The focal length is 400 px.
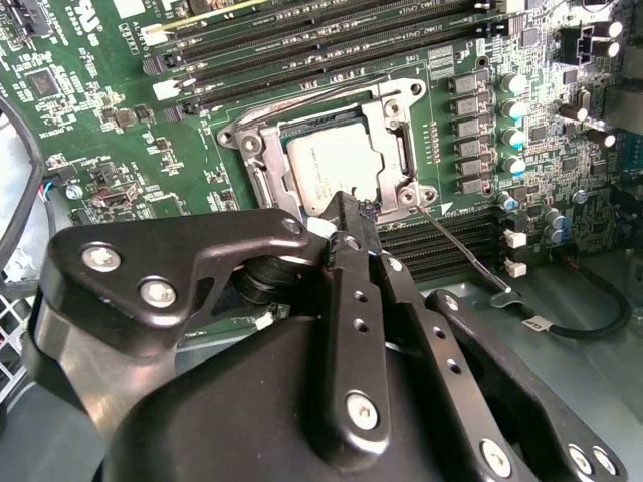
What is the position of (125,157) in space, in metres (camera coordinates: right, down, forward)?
(-0.098, -0.041, 0.199)

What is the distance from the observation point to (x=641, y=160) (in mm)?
201

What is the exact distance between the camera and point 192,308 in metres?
0.07

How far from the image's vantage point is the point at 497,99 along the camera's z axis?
19.1 cm

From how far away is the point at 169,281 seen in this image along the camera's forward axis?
7.5cm

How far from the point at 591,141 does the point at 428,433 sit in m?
0.19

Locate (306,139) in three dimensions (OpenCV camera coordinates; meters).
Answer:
(-0.006, -0.048, 0.189)

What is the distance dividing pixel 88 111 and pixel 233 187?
0.08 meters

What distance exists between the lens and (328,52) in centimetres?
17.6

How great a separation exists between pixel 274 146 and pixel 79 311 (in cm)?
13.7

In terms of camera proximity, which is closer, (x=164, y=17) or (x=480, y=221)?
(x=164, y=17)

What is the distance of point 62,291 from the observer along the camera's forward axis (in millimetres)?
67

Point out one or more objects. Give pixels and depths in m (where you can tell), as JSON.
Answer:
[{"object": "lever", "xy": [477, 265]}, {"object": "cover", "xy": [397, 132], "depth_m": 0.196}, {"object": "chip", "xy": [331, 166], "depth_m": 0.196}]

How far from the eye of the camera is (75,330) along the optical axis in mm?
70

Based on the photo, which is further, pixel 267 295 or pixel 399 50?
pixel 399 50

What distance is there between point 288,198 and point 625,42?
17.0 centimetres

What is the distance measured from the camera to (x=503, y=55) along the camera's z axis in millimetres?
181
